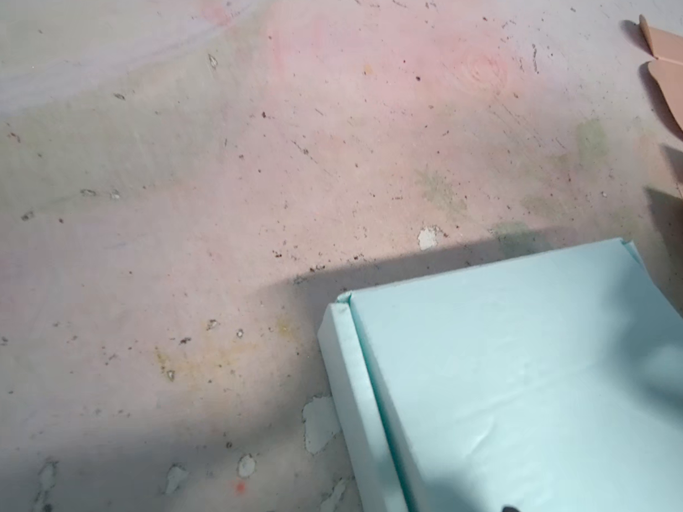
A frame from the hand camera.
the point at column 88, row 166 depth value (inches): 6.9
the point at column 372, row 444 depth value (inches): 4.1
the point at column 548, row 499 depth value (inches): 3.7
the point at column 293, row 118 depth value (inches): 8.3
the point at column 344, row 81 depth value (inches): 9.1
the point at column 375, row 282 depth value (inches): 7.1
